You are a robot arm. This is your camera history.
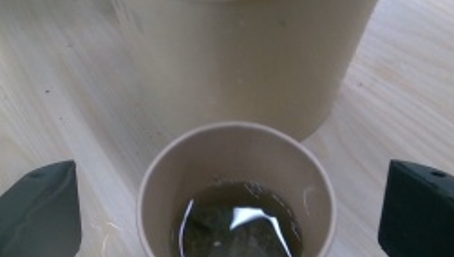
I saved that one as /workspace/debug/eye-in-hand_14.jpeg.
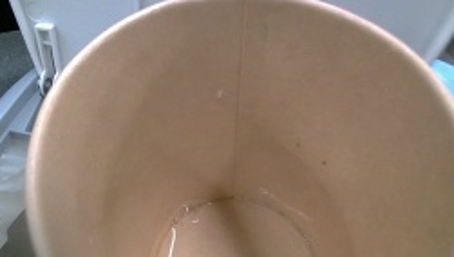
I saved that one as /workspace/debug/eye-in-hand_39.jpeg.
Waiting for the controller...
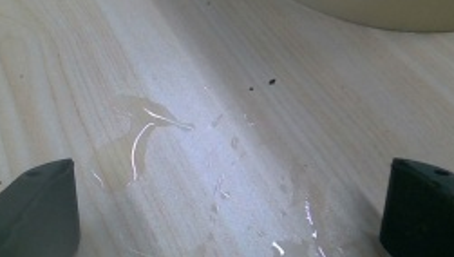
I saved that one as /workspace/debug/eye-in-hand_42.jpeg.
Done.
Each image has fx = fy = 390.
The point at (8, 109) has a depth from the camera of 4.7 inches.
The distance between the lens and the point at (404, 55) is 5.5 inches.
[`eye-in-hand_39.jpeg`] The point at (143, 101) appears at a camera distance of 4.1 inches.
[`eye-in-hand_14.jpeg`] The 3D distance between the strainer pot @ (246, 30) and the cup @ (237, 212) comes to 3.2 inches.
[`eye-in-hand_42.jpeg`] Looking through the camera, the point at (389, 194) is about 3.6 inches away.
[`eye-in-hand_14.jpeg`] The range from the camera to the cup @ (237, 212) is 7.2 inches.
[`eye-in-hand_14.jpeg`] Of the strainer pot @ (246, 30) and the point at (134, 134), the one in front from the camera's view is the strainer pot @ (246, 30).
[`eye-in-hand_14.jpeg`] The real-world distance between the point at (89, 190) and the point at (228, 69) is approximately 4.9 inches.
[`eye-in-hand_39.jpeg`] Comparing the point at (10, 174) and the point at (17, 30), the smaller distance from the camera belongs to the point at (10, 174).
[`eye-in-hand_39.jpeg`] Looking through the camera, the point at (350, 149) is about 4.3 inches away.
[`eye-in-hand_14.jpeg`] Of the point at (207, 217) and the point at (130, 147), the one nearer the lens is the point at (207, 217).
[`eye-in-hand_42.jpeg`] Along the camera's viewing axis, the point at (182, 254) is 3.8 inches out.
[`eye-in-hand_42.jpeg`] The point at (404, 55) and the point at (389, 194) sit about 2.7 inches from each other.
